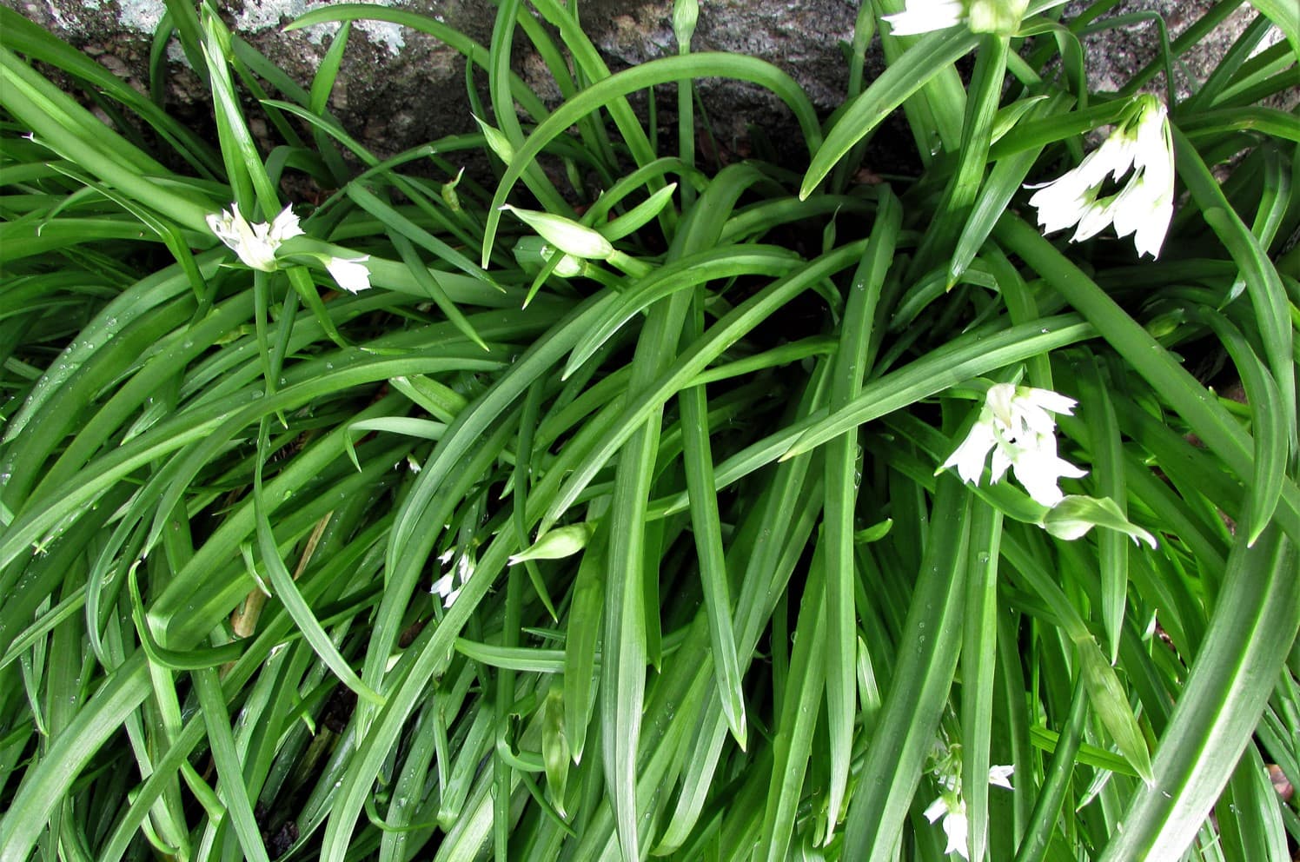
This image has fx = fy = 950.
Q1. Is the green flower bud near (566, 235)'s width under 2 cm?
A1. Yes.

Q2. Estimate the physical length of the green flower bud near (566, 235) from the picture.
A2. Approximately 2.8 cm.

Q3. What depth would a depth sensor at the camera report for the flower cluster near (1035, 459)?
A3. Approximately 19.8 cm.

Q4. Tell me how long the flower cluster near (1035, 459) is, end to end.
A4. Approximately 4.6 cm.

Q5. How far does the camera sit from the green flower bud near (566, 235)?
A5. Approximately 22.0 cm.

